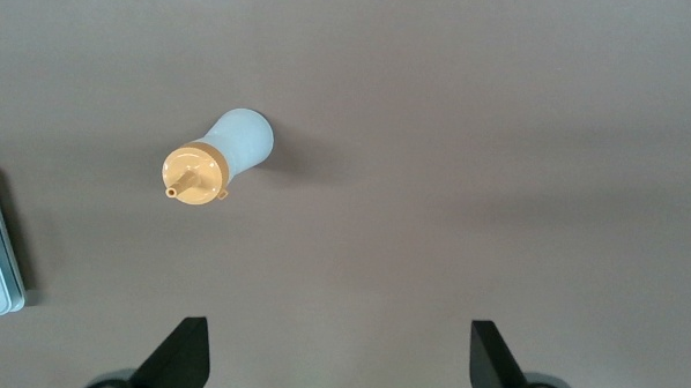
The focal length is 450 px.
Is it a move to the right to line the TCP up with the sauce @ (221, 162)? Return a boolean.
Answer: False
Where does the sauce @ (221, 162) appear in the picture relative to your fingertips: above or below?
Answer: Above
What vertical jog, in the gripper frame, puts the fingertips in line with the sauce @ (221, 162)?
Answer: 3.8 centimeters up
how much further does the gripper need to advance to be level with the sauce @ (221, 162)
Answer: 23.2 centimeters
